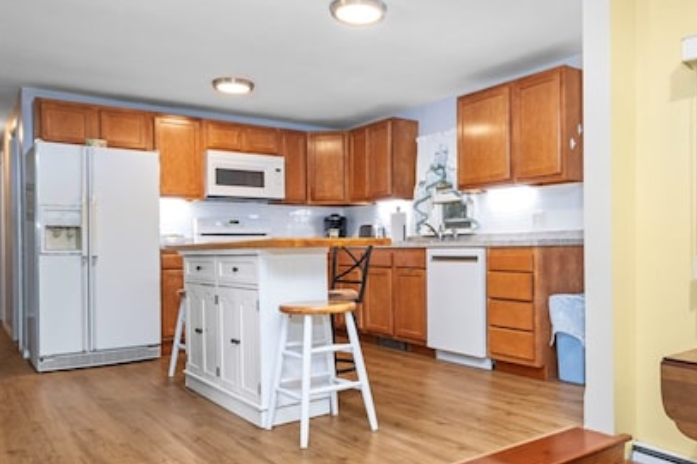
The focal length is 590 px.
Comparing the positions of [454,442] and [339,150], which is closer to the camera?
[454,442]

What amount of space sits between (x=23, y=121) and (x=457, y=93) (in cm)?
362

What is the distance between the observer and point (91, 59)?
14.3ft

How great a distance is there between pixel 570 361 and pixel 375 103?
3.09 meters

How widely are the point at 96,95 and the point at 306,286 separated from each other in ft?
11.1

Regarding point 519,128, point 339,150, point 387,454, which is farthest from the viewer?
point 339,150

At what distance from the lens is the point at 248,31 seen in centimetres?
374

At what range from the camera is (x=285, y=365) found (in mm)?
2914

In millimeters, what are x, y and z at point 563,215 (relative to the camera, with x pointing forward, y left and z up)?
(4222, -1609, 123)

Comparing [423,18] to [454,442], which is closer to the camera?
[454,442]

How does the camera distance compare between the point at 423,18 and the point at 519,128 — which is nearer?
the point at 423,18

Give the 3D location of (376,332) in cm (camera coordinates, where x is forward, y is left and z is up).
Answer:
(505, -26, -87)

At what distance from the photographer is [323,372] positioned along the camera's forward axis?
2.95 meters

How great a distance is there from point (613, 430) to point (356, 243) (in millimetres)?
1406

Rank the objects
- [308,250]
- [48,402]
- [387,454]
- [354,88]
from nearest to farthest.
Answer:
[387,454], [308,250], [48,402], [354,88]

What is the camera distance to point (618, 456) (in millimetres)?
2380

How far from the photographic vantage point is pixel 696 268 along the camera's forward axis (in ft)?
7.27

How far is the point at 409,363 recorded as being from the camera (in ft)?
14.0

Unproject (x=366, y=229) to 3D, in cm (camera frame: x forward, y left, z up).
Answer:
(606, -20, 2)

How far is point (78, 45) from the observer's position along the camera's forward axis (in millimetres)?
4065

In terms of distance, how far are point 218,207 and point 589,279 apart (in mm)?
4259

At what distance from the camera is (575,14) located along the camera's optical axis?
11.0 ft

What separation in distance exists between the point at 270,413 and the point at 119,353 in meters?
2.32
